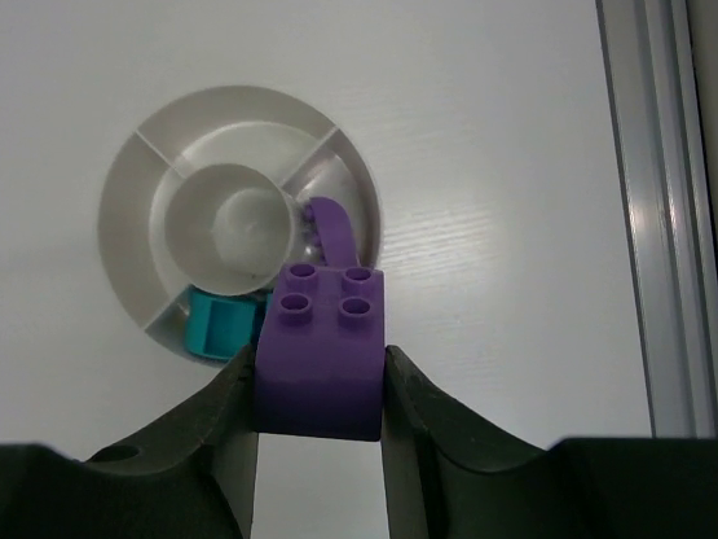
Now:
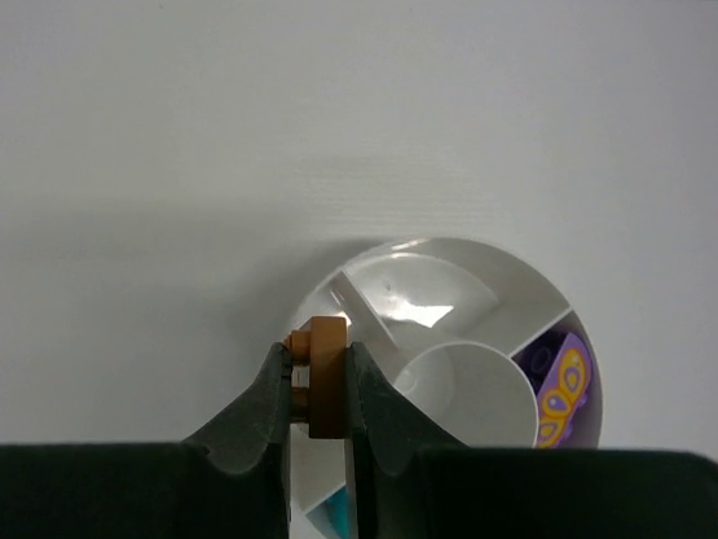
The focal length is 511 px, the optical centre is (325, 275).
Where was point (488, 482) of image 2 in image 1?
on the gripper
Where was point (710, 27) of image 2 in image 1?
out of view
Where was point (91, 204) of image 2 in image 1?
out of view
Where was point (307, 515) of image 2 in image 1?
[146, 330]
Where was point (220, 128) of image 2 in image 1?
[81, 44]
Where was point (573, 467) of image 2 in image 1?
on the gripper
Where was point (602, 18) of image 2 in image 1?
out of view
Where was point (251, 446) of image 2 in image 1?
on the gripper
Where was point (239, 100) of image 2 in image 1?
[93, 16]
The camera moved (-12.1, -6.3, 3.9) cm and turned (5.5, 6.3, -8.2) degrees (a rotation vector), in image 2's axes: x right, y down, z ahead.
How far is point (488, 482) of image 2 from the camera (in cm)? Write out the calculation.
Match in image 1: it moves with the camera, so can't triangulate
Depth by eye ≈ 3.2 cm
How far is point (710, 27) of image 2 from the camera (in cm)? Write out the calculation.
Match in image 1: out of view, so can't triangulate
Depth by eye ≈ 33.9 cm
